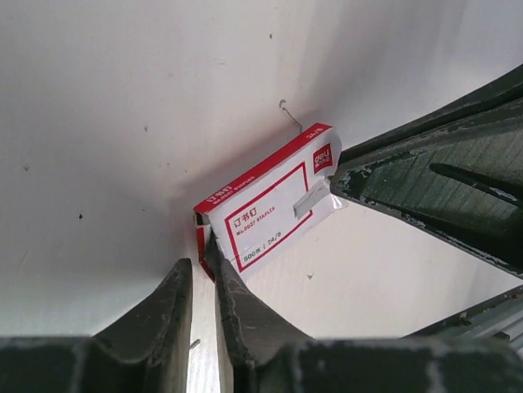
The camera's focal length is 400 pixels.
* **required lateral move for the bent loose staple @ [289, 111]:** right
* **remaining end effector advance to the bent loose staple @ [289, 111] (metres):** 0.05
